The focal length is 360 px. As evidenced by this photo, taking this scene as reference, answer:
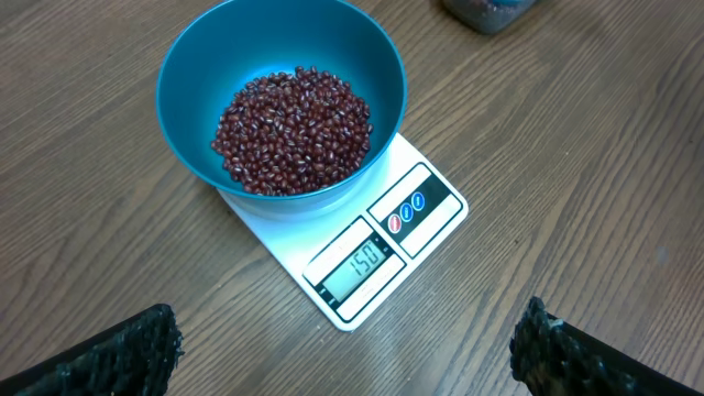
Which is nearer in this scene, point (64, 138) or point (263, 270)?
point (263, 270)

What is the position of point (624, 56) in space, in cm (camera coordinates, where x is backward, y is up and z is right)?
(-39.4, 15.9, 30.2)

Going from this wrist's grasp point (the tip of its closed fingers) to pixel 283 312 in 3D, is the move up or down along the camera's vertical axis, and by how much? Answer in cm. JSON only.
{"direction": "down", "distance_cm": 5.8}

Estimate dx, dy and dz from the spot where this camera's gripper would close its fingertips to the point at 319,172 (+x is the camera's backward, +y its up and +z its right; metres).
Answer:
(-0.174, 0.054, -0.025)

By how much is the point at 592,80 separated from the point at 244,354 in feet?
1.428

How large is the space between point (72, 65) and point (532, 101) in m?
0.474

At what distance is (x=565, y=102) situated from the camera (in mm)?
370

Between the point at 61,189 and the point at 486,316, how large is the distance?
0.386 m

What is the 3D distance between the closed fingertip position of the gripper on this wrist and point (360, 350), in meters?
0.206

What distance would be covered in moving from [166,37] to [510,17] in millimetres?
363

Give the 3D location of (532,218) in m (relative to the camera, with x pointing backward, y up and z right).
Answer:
(-0.326, -0.017, 0.164)

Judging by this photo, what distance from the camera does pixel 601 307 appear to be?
302mm

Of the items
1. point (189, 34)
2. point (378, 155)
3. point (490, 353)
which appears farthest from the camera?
point (490, 353)

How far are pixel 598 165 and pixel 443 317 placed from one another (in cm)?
21.8

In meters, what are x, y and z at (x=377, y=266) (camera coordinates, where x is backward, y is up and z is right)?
(-0.289, -0.054, 0.019)

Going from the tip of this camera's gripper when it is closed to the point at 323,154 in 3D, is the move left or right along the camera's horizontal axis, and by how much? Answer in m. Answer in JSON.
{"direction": "left", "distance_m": 0.022}

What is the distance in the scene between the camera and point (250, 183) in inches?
10.61

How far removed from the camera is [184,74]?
255mm

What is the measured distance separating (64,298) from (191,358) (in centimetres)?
11.7

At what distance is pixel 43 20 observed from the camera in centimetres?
37.7

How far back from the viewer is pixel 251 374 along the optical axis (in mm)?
273

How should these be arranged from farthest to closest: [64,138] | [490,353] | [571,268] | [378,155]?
[64,138] > [571,268] > [490,353] > [378,155]

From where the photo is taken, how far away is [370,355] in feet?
0.921

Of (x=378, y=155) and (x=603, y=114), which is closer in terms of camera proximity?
(x=378, y=155)

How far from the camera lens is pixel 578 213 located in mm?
329

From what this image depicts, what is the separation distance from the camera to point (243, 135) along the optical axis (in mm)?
280

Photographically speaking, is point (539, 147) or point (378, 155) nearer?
point (378, 155)
